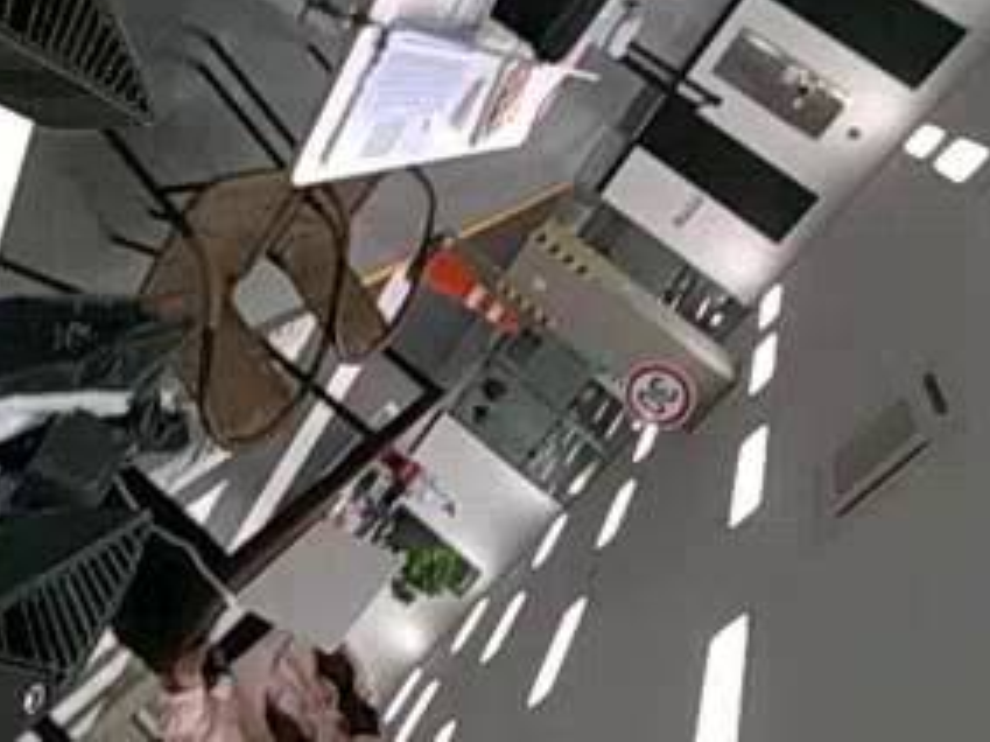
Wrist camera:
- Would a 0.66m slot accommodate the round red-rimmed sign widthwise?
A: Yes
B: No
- A
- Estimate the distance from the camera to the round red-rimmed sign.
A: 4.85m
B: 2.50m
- A
